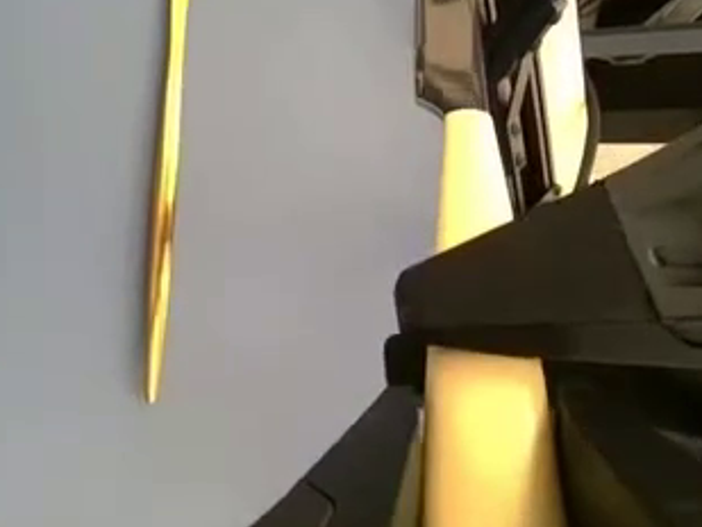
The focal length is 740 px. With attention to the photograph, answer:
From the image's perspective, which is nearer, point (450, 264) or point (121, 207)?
point (450, 264)

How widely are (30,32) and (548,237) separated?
0.199 metres

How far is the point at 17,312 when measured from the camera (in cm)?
24.7

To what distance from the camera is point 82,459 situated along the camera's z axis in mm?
269

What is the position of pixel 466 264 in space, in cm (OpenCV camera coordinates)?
(1.8, 0.0, 11.2)

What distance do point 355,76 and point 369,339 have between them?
0.450 ft

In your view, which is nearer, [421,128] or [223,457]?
[223,457]

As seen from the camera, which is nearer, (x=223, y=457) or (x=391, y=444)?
(x=391, y=444)

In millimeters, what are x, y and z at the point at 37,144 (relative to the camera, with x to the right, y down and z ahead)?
(-101, -38, 249)

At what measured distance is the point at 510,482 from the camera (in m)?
0.089

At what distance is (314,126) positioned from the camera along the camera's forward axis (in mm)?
355

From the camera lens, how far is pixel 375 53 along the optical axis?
0.389 meters

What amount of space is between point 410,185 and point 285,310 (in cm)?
11.8

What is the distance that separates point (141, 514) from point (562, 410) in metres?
0.239

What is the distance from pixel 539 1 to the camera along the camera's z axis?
0.404 m

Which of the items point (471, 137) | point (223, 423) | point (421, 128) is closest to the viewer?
point (471, 137)

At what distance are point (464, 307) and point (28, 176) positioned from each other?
0.187 meters

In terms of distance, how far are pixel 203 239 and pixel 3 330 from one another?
8.7cm

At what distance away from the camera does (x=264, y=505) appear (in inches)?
13.60

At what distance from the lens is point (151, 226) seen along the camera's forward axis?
0.285m

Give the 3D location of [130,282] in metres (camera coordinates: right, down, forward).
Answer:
(-0.081, 0.007, 0.280)

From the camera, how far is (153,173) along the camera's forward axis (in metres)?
0.285

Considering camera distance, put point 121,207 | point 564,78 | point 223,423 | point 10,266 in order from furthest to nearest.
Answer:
point 564,78 > point 223,423 > point 121,207 > point 10,266
